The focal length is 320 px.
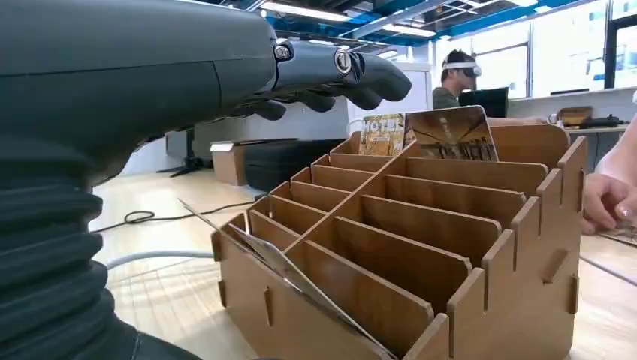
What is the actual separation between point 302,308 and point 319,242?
0.174ft

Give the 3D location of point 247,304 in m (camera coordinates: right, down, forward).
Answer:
(-0.053, 0.085, 0.221)

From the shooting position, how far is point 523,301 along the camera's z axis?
0.485 ft

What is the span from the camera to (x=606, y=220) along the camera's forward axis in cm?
37.8

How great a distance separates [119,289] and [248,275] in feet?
0.67

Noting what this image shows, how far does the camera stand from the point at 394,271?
0.17 m

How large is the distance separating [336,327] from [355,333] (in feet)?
0.03

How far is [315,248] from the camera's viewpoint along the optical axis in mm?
179

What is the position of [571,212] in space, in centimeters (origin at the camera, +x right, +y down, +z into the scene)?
(13.0, 1.6, 16.7)

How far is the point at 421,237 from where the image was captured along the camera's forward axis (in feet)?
0.58

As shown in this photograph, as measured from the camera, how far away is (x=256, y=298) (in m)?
0.20

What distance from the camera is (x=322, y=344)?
0.14 meters

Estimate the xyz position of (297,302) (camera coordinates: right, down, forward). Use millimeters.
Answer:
(-13, 58, 154)

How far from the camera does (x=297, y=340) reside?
6.32 inches

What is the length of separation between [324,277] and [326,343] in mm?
42

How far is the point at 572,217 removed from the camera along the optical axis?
16.9cm
